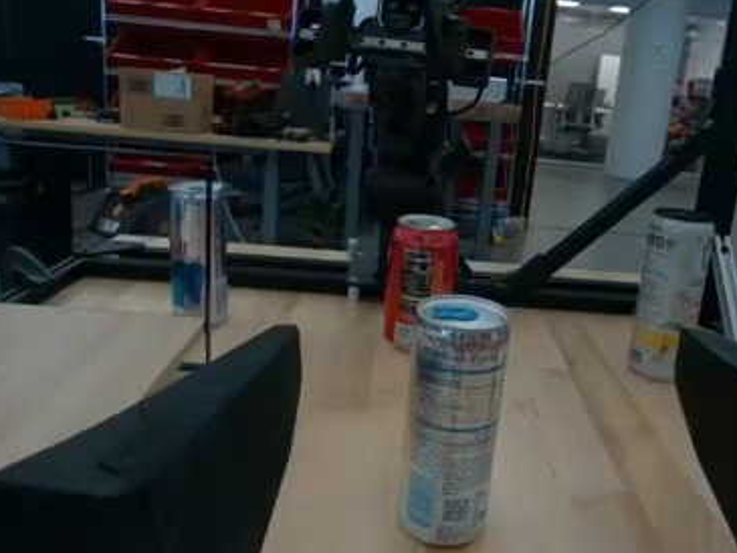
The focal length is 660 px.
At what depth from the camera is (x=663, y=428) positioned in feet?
1.693

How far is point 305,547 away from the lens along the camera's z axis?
1.235ft

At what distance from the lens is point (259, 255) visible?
84.9 centimetres

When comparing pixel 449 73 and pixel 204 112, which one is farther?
pixel 204 112

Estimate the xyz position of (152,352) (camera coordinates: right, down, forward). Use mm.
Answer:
(-155, 55, 500)

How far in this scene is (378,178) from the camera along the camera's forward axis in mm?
731

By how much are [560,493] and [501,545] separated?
0.237ft

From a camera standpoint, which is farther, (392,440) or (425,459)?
(392,440)

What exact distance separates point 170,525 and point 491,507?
38.7 centimetres

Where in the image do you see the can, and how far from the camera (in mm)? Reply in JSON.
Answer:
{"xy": [457, 416], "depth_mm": 349}

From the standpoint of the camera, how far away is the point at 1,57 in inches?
158.06

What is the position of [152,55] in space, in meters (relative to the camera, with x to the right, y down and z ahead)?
(-1.187, -1.232, 3.739)

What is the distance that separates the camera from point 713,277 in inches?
28.77

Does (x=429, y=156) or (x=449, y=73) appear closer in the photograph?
(x=449, y=73)

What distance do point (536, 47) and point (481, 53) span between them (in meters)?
3.544

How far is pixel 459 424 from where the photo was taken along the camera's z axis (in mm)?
350

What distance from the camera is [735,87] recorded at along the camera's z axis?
24.97 inches

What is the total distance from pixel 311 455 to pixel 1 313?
278 millimetres
